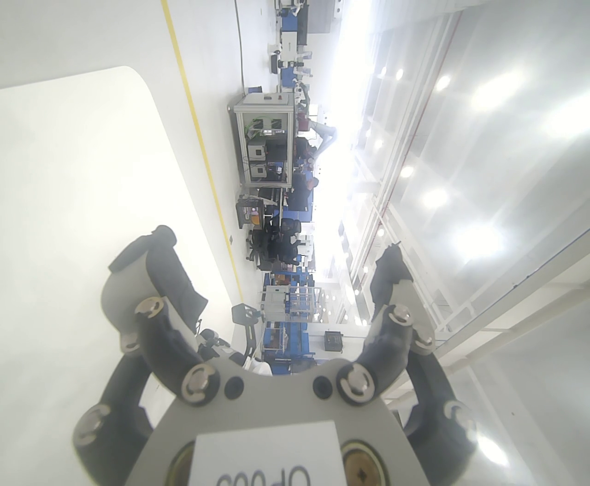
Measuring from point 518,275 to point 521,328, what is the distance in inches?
51.28

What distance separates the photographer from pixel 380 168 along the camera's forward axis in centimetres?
697.3

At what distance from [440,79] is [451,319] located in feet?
19.430

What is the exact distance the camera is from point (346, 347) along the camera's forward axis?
657.6 centimetres

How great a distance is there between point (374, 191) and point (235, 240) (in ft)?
18.937

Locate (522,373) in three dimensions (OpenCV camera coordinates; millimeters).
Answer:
(4682, 2594, 4025)

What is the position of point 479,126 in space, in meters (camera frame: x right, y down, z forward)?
(3.936, -2.319, 4.136)

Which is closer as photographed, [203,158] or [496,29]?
[203,158]

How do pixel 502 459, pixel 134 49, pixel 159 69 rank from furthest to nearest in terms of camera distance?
pixel 502 459
pixel 159 69
pixel 134 49

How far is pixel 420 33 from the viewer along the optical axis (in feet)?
17.857

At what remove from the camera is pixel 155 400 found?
42.2cm

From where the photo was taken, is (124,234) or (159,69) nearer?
(124,234)

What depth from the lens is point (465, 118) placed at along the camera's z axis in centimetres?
443.2

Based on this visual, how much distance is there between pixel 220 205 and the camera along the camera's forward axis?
2622mm

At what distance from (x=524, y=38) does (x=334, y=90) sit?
4595 mm

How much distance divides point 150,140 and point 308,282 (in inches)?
277.75

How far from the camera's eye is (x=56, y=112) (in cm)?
23.5

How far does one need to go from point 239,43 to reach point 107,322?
437.5cm

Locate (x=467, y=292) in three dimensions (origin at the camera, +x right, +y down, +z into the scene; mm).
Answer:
(3968, 1103, 4453)

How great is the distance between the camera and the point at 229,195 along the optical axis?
299.8 centimetres

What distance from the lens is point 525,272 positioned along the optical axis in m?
3.434

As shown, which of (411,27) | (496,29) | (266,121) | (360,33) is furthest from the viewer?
(360,33)

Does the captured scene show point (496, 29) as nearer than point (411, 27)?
Yes
